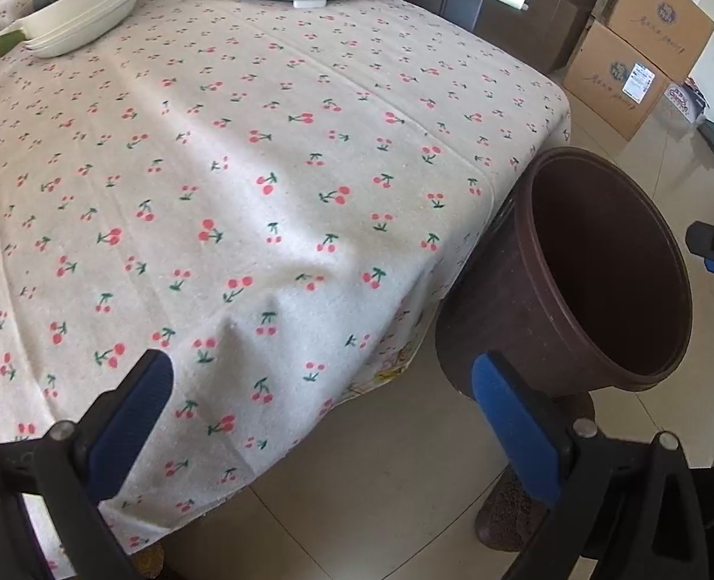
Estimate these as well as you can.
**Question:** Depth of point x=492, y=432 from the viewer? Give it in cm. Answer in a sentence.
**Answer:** I'd estimate 48 centimetres.

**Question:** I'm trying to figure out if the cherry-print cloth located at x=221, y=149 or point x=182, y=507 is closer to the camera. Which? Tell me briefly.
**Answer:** Point x=182, y=507, I think.

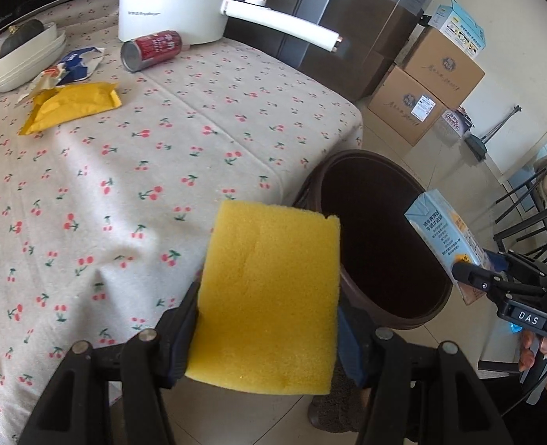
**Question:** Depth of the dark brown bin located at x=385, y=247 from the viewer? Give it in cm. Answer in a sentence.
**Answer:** I'd estimate 44 centimetres.

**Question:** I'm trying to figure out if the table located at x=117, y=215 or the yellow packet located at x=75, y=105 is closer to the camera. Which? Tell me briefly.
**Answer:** The table, I think.

